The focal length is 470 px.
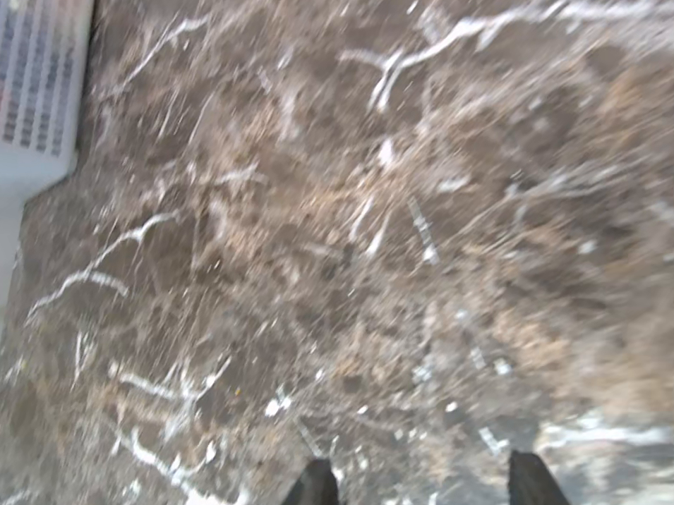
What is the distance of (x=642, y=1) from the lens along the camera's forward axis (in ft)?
0.528

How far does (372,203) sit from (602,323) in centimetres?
12.6

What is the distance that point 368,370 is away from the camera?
240mm

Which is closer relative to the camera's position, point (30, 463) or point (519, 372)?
point (519, 372)

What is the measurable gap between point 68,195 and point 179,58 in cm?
21.9

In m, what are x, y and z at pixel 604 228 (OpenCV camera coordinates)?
(0.101, -0.008, 0.164)

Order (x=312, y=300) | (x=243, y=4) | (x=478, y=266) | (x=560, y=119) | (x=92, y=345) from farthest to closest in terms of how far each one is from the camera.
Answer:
(x=92, y=345) → (x=243, y=4) → (x=312, y=300) → (x=478, y=266) → (x=560, y=119)

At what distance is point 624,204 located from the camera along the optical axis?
0.525 ft

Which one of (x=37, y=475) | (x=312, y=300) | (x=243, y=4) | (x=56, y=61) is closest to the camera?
(x=312, y=300)

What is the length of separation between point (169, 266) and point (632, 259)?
0.327 meters

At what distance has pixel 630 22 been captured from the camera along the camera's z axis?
0.164 m

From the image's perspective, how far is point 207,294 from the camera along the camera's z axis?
348 millimetres

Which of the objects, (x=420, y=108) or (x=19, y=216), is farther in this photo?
(x=19, y=216)

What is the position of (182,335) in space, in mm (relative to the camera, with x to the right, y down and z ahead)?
(-104, 52, 365)

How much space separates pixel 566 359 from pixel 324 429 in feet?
0.434

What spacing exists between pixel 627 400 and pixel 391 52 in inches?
7.65

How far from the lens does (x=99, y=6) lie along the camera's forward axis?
59.1 cm

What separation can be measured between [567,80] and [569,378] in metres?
0.112

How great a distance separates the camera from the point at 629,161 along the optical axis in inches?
6.29

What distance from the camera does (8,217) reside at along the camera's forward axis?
711 millimetres

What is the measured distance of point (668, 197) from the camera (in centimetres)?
14.9

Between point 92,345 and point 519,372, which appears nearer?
point 519,372

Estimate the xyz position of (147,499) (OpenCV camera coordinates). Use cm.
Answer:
(-12.3, 15.5, 36.6)
